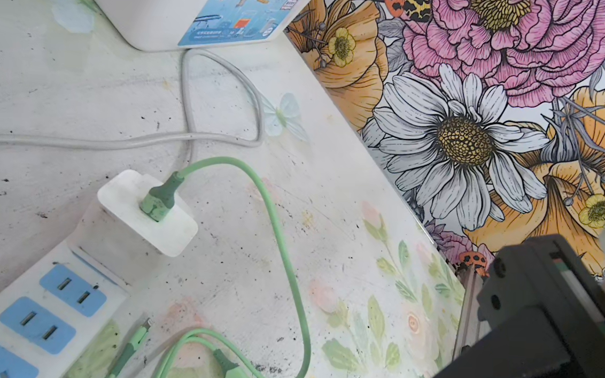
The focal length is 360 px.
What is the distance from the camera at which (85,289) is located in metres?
0.243

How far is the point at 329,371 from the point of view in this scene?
1.160 feet

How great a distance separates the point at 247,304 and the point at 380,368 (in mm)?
178

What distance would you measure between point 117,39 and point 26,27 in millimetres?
75

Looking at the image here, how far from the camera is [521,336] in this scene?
4.44 inches

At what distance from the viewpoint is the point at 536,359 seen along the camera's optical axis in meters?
0.106

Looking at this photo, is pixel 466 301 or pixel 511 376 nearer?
pixel 511 376

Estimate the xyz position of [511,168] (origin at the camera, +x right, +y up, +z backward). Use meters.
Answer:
(0.376, 0.036, -0.606)

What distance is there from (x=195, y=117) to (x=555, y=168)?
0.568 metres

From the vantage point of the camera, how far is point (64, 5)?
386 millimetres

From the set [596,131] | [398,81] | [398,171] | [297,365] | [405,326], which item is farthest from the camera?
[398,171]

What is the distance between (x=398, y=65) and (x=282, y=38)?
0.213 meters

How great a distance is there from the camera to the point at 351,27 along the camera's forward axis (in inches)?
26.94

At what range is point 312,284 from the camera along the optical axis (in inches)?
15.77

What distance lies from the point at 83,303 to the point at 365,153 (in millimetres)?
487

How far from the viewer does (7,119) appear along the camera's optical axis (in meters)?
0.299

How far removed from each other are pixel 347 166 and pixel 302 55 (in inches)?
11.25

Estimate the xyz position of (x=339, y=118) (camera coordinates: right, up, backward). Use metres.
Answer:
(0.068, 0.116, -0.641)

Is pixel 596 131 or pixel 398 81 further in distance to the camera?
pixel 398 81

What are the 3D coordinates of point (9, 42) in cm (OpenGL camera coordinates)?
(-23.6, 11.1, -33.2)

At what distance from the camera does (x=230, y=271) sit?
0.347 metres

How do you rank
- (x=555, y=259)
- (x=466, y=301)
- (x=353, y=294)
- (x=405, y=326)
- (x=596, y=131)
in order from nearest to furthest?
(x=555, y=259)
(x=353, y=294)
(x=405, y=326)
(x=596, y=131)
(x=466, y=301)

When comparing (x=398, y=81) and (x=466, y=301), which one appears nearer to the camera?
(x=466, y=301)
